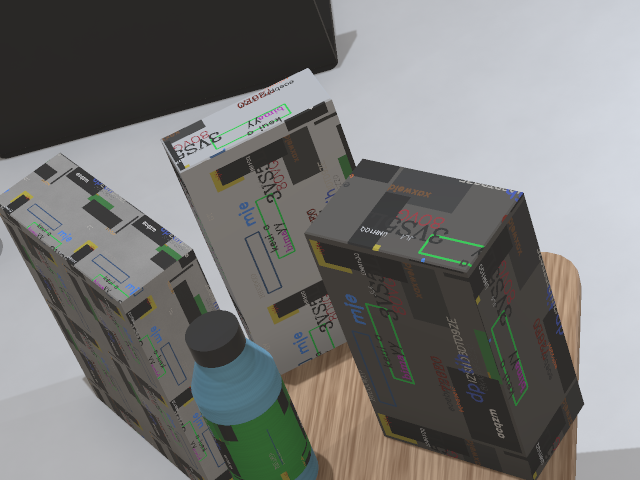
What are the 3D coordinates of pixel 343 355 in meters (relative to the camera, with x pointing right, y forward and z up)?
(0.014, 1.158, -0.069)

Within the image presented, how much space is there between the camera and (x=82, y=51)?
65.29 inches

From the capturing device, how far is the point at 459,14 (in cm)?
171.4

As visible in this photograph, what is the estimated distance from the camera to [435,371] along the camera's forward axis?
1.02 m

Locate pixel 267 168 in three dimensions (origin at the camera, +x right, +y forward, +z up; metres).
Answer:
(-0.029, 1.070, 0.040)

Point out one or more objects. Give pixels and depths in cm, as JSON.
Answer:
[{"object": "laptop", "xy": [144, 60], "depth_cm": 167.4}]

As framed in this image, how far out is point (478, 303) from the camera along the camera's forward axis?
3.134 ft

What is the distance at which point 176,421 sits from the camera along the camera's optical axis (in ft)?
4.31

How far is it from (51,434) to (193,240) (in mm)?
215

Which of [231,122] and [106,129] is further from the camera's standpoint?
[106,129]

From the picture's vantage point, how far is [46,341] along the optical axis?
1.55 metres

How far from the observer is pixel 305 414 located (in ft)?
3.71

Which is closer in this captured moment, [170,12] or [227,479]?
[227,479]

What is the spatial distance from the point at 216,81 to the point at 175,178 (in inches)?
4.04

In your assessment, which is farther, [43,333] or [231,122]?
[43,333]

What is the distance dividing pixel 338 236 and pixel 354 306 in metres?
0.05

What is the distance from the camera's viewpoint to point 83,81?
5.528ft

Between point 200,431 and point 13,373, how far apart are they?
266 mm
